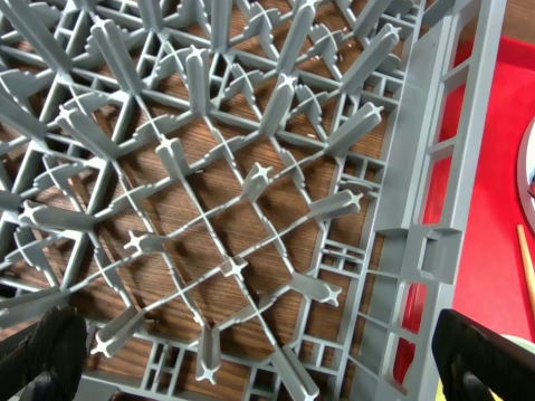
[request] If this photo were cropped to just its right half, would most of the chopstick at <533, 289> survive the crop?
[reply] yes
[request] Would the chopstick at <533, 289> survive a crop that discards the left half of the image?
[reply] yes
